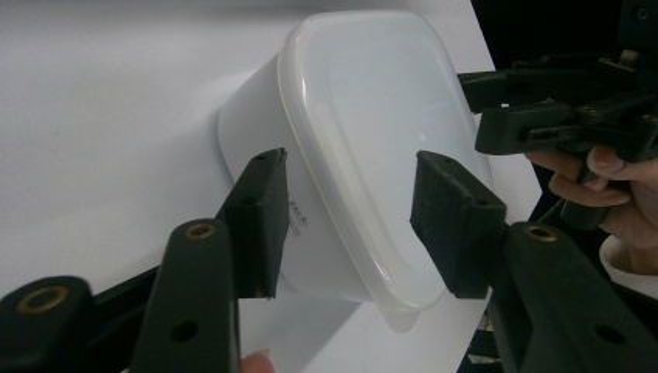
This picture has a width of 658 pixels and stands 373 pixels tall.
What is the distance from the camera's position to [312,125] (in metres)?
0.102

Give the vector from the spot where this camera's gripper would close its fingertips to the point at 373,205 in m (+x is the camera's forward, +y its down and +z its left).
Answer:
(0.005, 0.011, -0.010)

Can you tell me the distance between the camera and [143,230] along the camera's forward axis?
0.395 ft

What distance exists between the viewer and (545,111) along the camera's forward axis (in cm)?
15.9

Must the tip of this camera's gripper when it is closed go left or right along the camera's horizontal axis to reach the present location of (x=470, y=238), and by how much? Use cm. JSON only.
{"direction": "right", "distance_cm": 2.7}

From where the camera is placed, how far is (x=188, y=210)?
0.133 m

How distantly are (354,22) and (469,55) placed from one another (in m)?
0.339

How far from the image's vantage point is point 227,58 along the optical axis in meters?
0.162

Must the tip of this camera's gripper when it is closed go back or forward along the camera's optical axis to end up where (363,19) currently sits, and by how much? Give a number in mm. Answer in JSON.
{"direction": "forward", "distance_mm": 26}

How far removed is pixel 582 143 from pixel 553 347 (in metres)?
0.164

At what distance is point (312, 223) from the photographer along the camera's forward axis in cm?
12.1

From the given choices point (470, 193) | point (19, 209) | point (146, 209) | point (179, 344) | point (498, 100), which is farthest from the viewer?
point (498, 100)

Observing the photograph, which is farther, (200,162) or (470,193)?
(200,162)

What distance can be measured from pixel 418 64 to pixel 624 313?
0.430ft

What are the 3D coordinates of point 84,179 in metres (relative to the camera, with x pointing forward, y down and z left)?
(0.111, -0.002, 0.082)

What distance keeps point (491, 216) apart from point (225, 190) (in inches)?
4.30

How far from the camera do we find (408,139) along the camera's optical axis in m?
0.138

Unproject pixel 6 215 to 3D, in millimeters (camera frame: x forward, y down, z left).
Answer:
(96, 8, 93)

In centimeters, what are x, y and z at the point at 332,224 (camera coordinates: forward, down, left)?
(11.2, 1.3, -0.1)

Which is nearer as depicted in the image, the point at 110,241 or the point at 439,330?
the point at 110,241

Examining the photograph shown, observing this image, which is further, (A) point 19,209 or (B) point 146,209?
(B) point 146,209

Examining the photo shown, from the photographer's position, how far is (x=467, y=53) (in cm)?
40.8

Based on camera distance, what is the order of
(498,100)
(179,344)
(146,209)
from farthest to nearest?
1. (498,100)
2. (146,209)
3. (179,344)

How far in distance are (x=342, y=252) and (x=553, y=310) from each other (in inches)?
2.92

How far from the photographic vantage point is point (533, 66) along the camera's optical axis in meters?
0.223

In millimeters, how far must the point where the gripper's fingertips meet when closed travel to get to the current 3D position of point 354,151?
9
